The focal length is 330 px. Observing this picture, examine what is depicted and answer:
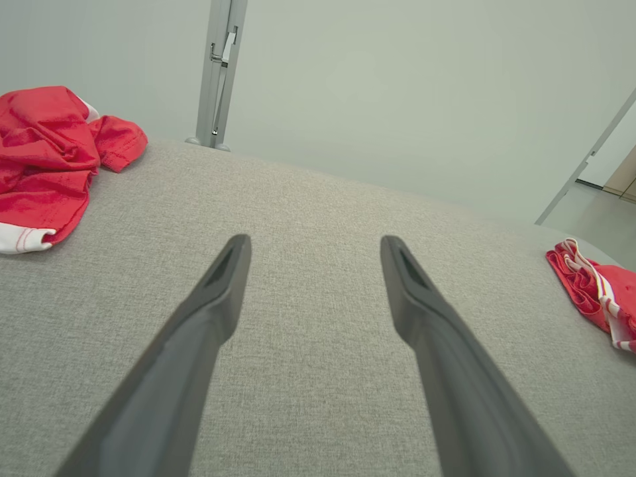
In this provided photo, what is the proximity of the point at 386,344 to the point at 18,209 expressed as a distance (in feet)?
0.97

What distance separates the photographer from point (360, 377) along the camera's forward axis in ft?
0.70

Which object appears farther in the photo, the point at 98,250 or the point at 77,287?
the point at 98,250

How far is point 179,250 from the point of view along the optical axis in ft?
0.81

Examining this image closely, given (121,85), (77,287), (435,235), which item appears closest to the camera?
(77,287)

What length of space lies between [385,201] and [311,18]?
43.1 centimetres

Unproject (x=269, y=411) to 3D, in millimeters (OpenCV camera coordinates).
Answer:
(-27, 98, 184)

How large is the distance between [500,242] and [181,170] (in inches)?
16.46

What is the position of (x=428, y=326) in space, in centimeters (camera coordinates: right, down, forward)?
(2.4, 1.9, 7.2)

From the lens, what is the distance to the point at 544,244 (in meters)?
0.51

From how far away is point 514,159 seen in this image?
0.82 metres

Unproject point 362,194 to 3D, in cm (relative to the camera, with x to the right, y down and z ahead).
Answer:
(6.2, -6.0, 43.5)

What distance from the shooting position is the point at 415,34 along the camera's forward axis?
645 millimetres

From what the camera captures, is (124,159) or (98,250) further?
(124,159)

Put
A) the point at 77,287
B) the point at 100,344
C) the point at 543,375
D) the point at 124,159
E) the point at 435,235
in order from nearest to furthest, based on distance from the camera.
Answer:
the point at 100,344
the point at 77,287
the point at 543,375
the point at 124,159
the point at 435,235

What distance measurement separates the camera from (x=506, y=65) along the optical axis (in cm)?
69.1

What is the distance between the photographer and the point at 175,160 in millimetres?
365

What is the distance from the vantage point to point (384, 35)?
0.64 metres

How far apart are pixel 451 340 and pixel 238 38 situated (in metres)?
0.72

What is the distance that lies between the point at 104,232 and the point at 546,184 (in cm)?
101.4

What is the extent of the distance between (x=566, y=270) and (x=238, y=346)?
0.42 meters

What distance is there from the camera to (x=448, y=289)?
0.31 metres

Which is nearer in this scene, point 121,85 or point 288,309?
point 288,309
